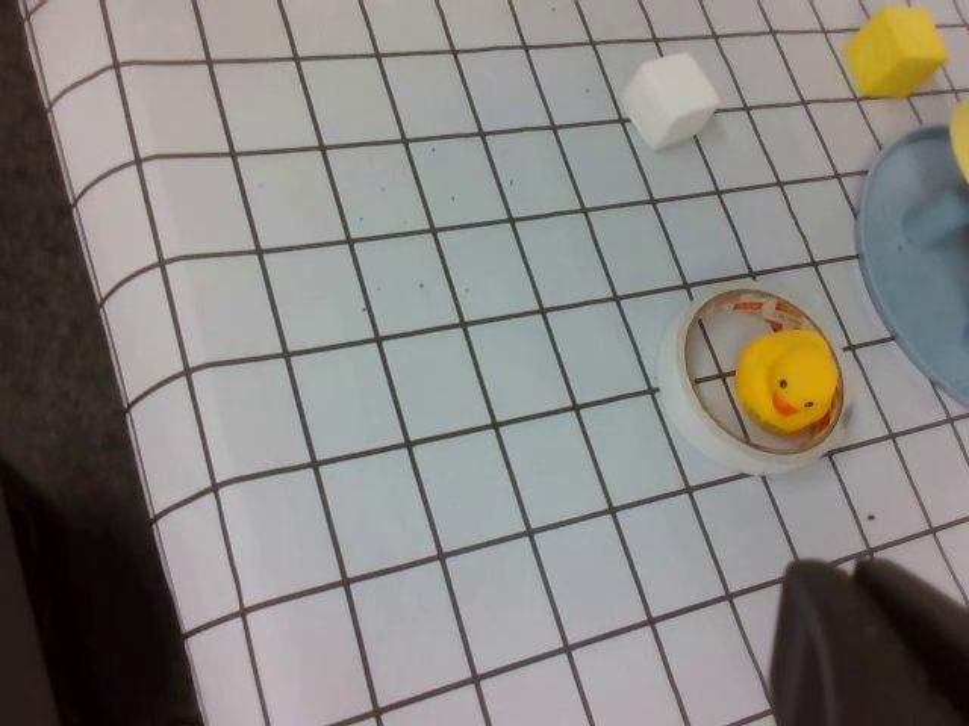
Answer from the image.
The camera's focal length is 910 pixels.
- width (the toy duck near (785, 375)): 1.6 inches.
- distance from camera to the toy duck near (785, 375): 15.0 inches.
